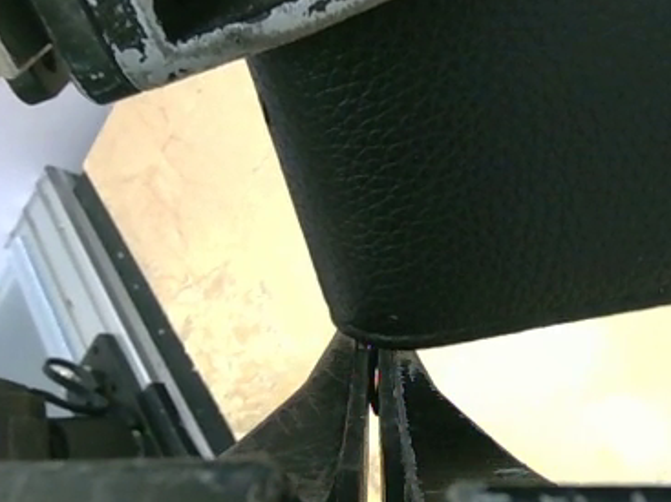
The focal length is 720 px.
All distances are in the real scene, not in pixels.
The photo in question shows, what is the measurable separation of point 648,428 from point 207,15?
0.276 metres

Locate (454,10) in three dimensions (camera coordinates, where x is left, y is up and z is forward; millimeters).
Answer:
(-15, 30, 89)

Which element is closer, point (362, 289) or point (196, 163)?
point (362, 289)

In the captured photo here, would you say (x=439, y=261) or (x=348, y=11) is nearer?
(x=348, y=11)

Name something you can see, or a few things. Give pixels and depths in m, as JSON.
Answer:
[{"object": "black case", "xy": [606, 137], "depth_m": 0.096}]

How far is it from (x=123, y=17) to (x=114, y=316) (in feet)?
1.746

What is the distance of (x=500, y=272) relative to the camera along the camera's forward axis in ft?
0.347

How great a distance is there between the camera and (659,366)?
0.289 meters

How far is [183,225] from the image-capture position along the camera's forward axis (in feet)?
1.741

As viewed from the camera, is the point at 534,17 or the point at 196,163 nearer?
the point at 534,17

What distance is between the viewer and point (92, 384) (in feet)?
1.789

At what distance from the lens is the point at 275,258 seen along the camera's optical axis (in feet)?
1.506

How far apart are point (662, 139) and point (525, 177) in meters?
0.020

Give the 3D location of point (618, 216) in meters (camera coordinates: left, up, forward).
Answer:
(-0.041, 0.005, 0.101)

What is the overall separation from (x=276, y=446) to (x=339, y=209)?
0.116ft

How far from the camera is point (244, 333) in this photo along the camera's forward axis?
18.42 inches

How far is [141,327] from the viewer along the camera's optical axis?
0.548 meters

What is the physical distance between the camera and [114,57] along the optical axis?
0.067 m
